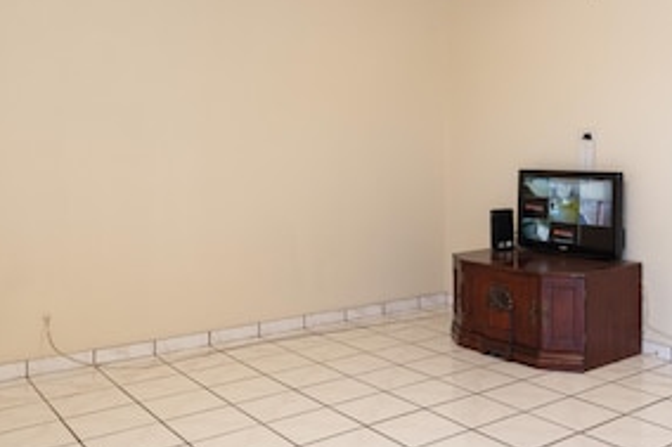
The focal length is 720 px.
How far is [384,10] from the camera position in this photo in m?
5.20

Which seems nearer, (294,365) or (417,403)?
(417,403)

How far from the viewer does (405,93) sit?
211 inches

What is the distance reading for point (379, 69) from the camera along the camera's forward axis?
206 inches

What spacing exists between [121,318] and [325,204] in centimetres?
143

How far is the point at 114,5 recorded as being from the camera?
14.1ft

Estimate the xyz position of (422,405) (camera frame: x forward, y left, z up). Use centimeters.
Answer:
(351, -43, -85)

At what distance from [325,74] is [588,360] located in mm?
2561

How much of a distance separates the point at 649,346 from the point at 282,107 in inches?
108

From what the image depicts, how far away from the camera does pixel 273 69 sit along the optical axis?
4.81 meters

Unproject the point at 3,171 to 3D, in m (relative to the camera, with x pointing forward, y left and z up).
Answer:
(4.11, 1.66, 0.29)

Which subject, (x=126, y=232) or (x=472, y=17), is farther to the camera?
(x=472, y=17)

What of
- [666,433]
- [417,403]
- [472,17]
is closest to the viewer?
[666,433]

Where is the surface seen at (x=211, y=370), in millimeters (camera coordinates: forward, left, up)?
(4260, 637, -782)

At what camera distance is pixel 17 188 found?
4.16 meters

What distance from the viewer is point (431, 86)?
548 centimetres

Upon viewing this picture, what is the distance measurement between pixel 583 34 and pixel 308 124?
1.92m

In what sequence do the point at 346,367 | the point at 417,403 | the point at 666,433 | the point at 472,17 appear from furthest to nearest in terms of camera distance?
the point at 472,17
the point at 346,367
the point at 417,403
the point at 666,433

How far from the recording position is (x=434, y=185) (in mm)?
5576

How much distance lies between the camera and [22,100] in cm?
412

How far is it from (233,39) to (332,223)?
140 cm

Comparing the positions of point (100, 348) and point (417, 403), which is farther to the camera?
point (100, 348)

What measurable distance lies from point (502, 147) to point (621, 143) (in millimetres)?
1058
